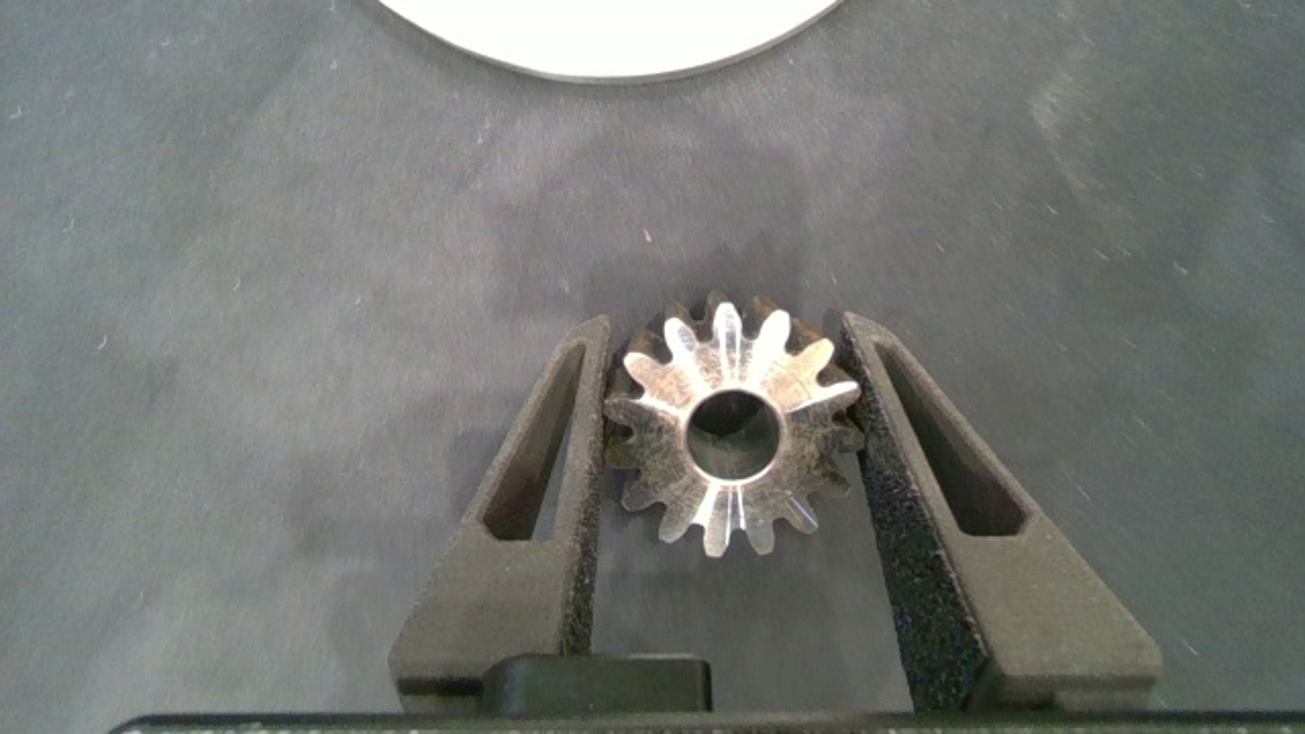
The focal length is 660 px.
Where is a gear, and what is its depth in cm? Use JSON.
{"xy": [767, 437], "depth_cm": 10.9}
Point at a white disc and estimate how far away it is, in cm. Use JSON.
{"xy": [563, 39], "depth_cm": 11.5}
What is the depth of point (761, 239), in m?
0.127
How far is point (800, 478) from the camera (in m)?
0.106
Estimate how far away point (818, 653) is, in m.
0.148
